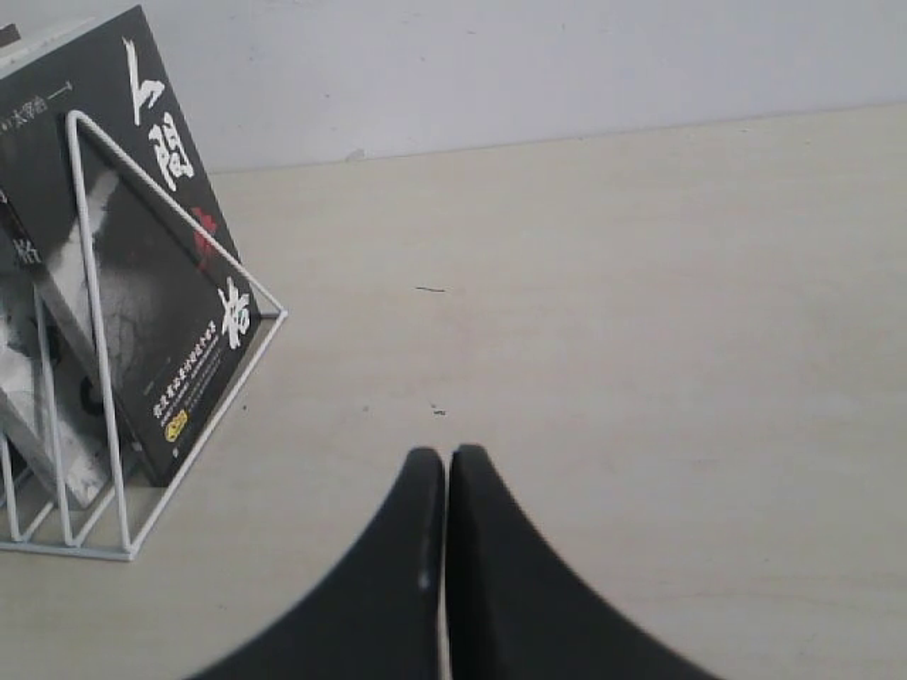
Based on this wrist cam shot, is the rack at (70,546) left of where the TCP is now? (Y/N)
Y
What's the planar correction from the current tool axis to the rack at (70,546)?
Move the gripper 18.3 centimeters left and 15.5 centimeters down.
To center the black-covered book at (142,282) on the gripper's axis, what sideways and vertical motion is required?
It's 15.5 centimeters left and 4.0 centimeters down.
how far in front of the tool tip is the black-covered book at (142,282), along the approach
Around 24.4 centimeters to go.
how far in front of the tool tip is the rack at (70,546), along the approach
Roughly 18.3 centimeters ahead of the tips.
